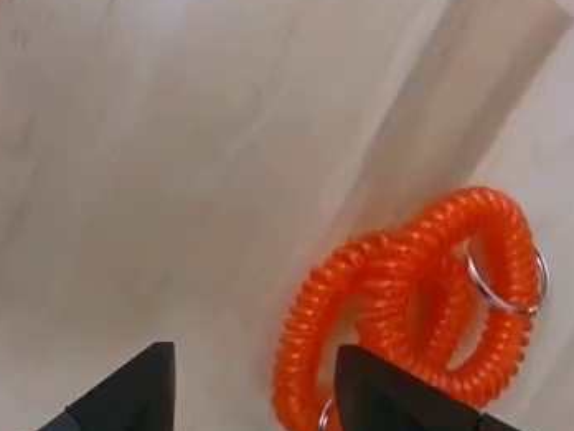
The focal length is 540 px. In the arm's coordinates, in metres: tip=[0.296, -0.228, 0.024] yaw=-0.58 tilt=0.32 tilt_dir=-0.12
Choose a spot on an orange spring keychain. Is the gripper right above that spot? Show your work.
Orange spring keychain: at (398, 266)
Going straight down, the gripper lands at: (238, 344)
Error right in the image ≈ 0.029 m
Error up in the image ≈ 0.020 m
Image right, in the arm's axes = (cos(yaw), sin(yaw)) = (cos(-0.58), sin(-0.58)) = (0.836, -0.548)
Image up, in the arm's axes = (-sin(yaw), cos(yaw)) = (0.548, 0.836)
Move = error right · image right + error up · image up = 0.029 · (0.836, -0.548) + 0.020 · (0.548, 0.836) = (0.035, 0.001) m
Target = tip + move = (0.296, -0.228) + (0.035, 0.001) = (0.331, -0.227) m
Length of the move = √(0.035² + 0.001²) = 0.035 m
Lined up (within 0.02 m)? 0.035 ≥ 0.02, so no
